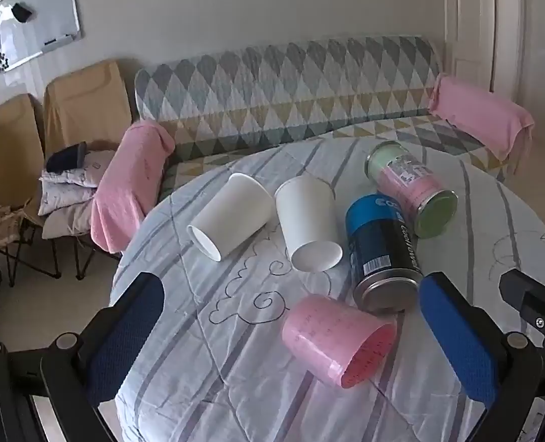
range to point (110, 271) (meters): 1.355
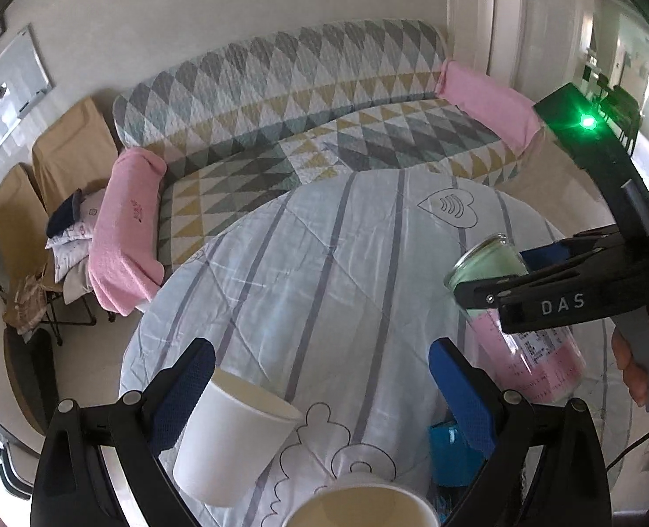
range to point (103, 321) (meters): 1.048
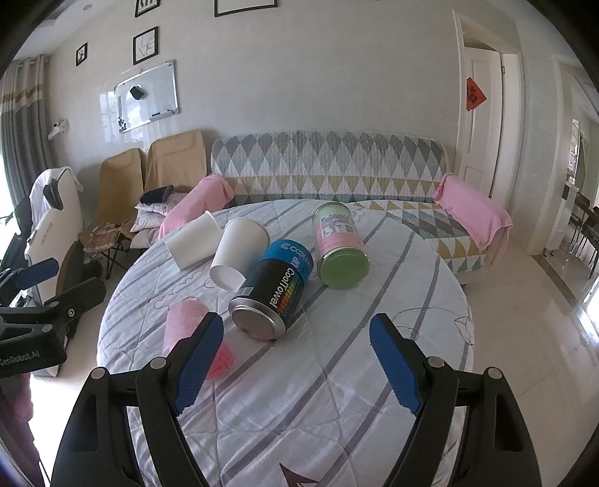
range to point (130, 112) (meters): 1.156
